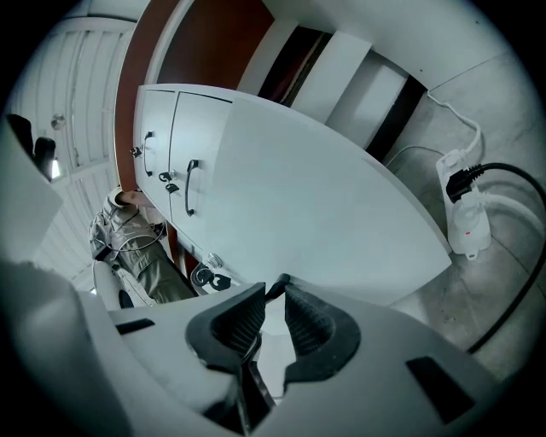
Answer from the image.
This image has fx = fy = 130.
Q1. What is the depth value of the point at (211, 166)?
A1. 168 millimeters.

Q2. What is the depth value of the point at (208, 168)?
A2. 171 millimeters.

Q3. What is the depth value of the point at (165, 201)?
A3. 269 millimeters.

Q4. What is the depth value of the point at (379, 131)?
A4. 400 millimeters.

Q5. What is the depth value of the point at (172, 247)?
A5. 680 millimeters.

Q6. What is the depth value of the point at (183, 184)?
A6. 211 millimeters.

